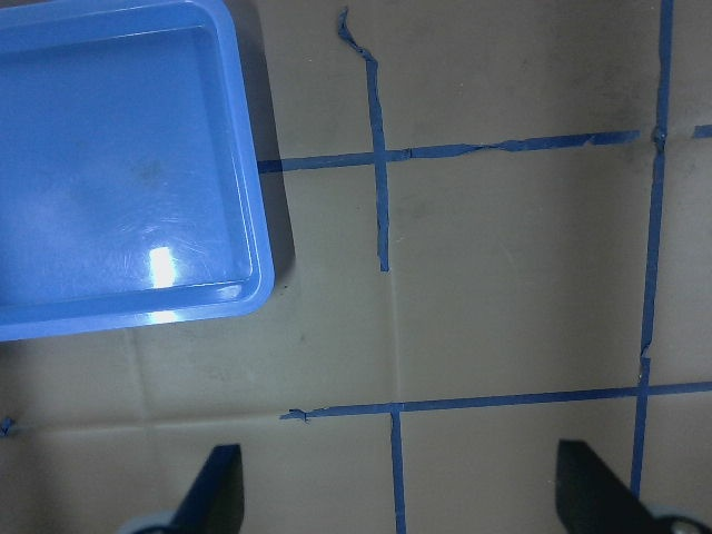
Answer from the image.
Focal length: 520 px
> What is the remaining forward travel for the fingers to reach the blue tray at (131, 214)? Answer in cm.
approximately 30.7cm
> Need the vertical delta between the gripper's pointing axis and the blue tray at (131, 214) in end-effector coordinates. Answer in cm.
up 7.1cm
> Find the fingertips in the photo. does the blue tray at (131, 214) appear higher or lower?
higher
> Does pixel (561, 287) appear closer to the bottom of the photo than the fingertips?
no
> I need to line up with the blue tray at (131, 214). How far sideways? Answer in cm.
left 21.3cm
